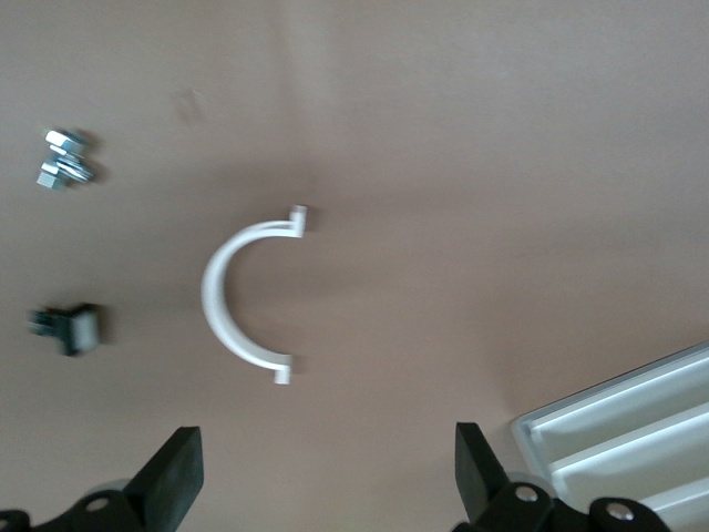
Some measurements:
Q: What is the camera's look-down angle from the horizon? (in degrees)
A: 71
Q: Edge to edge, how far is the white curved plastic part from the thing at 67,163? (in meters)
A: 0.134
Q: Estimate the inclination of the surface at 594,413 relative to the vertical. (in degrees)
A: 71
